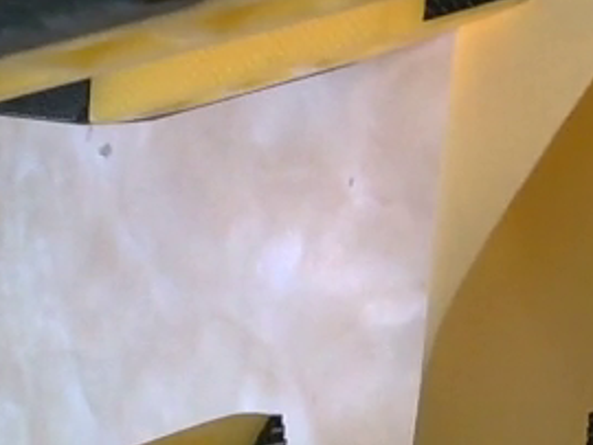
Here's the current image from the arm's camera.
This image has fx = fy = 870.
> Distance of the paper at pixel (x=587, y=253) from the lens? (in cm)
10.2
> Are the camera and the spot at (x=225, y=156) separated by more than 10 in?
no
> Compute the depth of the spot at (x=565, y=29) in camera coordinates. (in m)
0.103
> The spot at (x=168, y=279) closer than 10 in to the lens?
yes
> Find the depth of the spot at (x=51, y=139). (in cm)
22.7
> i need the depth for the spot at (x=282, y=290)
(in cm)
15.1
